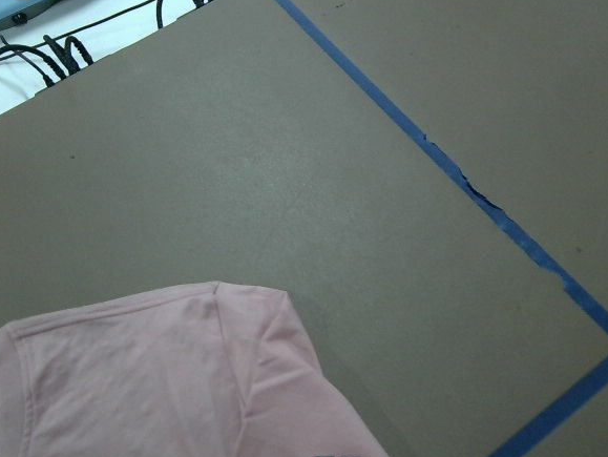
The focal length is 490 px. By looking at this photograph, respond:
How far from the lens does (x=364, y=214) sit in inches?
12.60

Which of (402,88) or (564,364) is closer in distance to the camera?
(564,364)

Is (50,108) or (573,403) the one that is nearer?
(573,403)

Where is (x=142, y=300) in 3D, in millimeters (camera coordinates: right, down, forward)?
(-102, 46, 304)

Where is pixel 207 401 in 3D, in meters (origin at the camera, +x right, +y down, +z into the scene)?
(-0.054, 0.098, 0.274)

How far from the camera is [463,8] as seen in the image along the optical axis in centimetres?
39.6

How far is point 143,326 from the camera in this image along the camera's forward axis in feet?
0.974

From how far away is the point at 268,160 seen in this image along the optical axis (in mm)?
346

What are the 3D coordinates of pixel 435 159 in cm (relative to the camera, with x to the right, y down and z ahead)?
(9.0, -4.8, 33.4)

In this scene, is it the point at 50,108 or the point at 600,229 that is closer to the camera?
the point at 600,229

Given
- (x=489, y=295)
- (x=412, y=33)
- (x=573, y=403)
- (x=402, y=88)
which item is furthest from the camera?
(x=412, y=33)

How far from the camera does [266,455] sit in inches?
10.21

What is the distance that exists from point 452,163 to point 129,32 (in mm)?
386

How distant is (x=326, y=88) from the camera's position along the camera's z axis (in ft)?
1.217

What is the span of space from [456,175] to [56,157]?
292mm

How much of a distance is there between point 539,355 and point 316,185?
169 mm

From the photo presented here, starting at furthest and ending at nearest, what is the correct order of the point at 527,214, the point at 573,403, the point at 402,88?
the point at 402,88
the point at 527,214
the point at 573,403

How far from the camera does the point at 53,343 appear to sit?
0.975 feet

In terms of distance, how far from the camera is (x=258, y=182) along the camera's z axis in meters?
0.338

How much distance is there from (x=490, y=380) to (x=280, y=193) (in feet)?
0.565

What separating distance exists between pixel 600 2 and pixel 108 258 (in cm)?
42.1

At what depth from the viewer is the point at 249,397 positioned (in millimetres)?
273

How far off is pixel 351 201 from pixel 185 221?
0.113 metres
